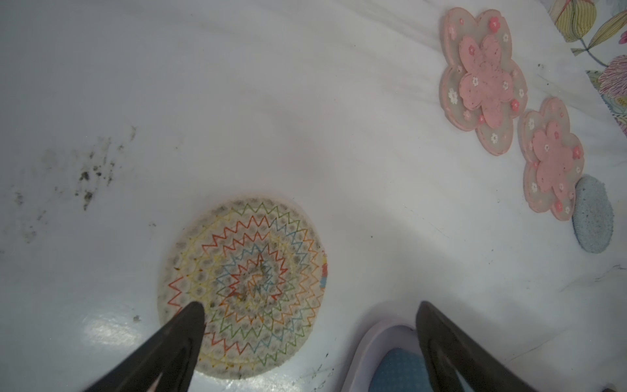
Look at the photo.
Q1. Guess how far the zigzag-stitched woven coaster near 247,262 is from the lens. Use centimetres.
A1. About 14.4cm.

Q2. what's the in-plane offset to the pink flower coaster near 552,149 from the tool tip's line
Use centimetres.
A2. Right: 32.5cm and up: 0.3cm.

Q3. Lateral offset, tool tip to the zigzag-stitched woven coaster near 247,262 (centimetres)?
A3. Left: 4.0cm.

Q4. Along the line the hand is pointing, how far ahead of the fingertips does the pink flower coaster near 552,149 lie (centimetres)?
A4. About 21.9cm.

